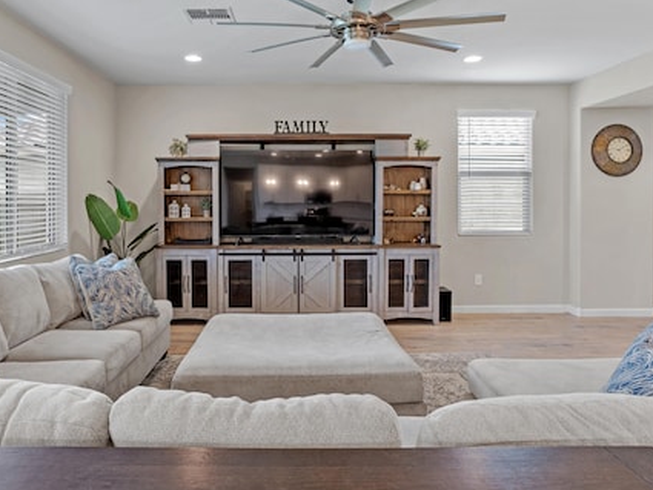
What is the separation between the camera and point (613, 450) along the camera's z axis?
0.96 metres

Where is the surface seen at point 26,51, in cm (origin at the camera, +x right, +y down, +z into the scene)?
(-226, -146, 345)

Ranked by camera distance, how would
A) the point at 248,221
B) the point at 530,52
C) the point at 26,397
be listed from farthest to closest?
the point at 248,221 > the point at 530,52 > the point at 26,397

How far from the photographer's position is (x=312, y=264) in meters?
5.18

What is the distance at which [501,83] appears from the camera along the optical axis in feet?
18.4

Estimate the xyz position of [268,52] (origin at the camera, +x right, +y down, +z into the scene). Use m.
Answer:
(-0.53, -1.73, 4.28)

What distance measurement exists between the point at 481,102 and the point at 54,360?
5.02 m

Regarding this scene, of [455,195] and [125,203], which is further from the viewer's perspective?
[455,195]

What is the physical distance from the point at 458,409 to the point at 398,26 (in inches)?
87.5

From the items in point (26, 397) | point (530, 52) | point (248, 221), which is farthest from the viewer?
point (248, 221)

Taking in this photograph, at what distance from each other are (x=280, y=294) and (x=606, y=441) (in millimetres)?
4204

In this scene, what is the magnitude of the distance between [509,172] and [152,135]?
4128 millimetres

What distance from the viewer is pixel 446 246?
5.80 meters

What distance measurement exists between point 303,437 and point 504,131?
5.45 meters

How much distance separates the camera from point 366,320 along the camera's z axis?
11.4ft

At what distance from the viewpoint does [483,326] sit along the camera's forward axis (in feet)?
17.1

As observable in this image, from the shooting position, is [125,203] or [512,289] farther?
[512,289]

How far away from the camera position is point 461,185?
5.76 meters

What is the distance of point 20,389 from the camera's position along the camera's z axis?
1095 millimetres

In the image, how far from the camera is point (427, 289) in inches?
210

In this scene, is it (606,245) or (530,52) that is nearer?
(530,52)

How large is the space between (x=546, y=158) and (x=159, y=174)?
441 centimetres

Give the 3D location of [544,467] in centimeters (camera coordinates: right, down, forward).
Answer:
(36, 37, 88)
